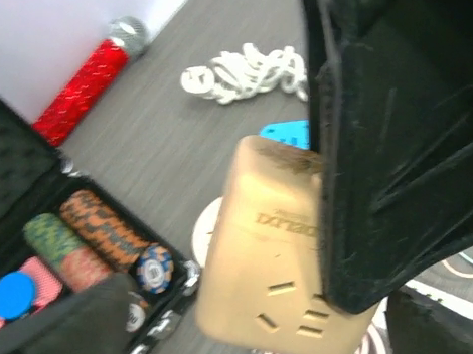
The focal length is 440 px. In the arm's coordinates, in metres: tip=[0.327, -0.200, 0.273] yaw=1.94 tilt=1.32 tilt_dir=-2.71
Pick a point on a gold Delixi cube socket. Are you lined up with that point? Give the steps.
Gold Delixi cube socket: pixel (264, 311)
Spot straight below the gripper: (259, 290)
Error right in the image ≈ 0.004 m
Error up in the image ≈ -0.010 m
Image right, in the arm's axes = (cos(yaw), sin(yaw)) = (cos(1.94), sin(1.94)) = (-0.361, 0.933)
Image up, in the arm's axes = (-sin(yaw), cos(yaw)) = (-0.933, -0.361)
Move = error right × image right + error up × image up = 0.004 × (-0.361, 0.933) + (-0.010) × (-0.933, -0.361) = (0.008, 0.007) m
Target = tip + move = (0.327, -0.200) + (0.008, 0.007) = (0.335, -0.193) m
Distance to move = √(0.008² + 0.007²) = 0.011 m
Lined up (within 0.02 m)? 0.011 < 0.02, so yes
